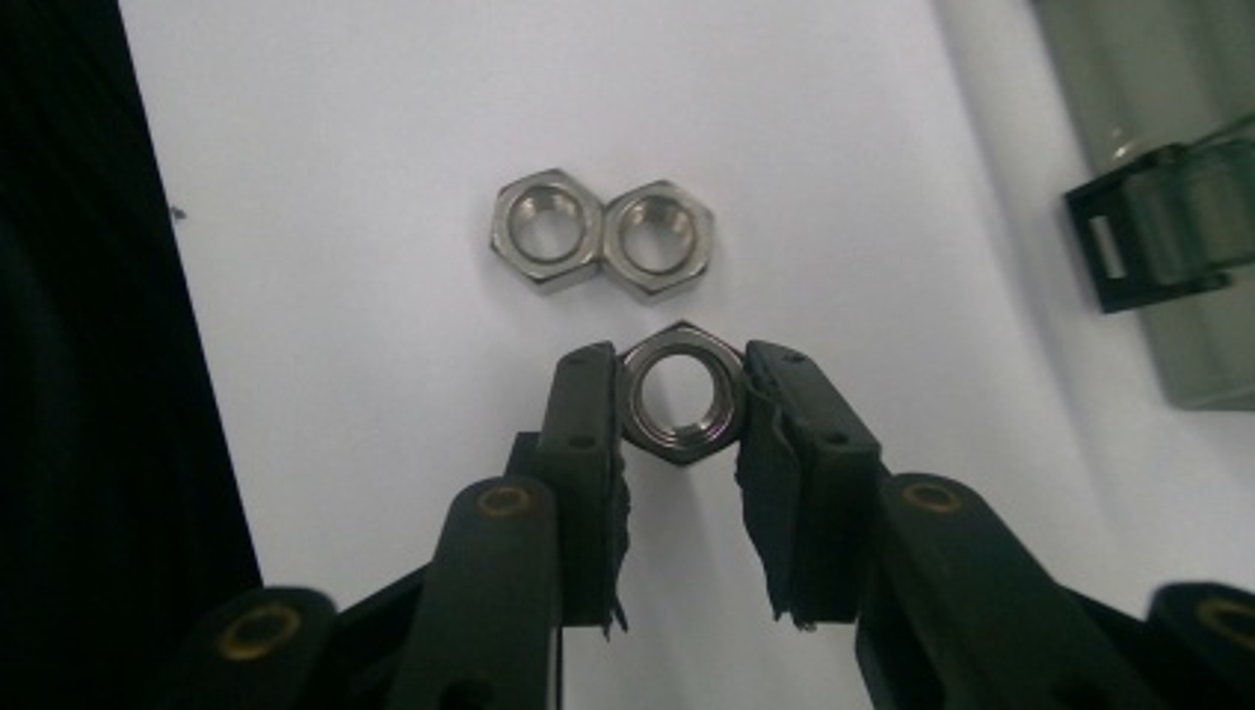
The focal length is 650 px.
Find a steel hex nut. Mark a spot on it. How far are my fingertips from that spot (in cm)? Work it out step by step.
Where the fingertips would meet: at (677, 392), depth ~ 11.2 cm
Steel hex nut: at (682, 442), depth ~ 9.9 cm
Forward = object depth - fingertip depth = 9.9 - 11.2 = -1.3 cm
Right of the fingertips ~ 0.0 cm
Down from the fingertips ~ 0.7 cm
Total distance = sqrt(forward**2 + right**2 + down**2) = sqrt((-1.3)**2 + 0.0**2 + 0.7**2) = 1.5 cm
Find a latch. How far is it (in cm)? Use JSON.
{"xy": [1161, 223], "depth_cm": 11.3}
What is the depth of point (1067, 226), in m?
0.137
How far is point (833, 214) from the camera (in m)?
0.136
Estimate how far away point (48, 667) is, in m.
0.125
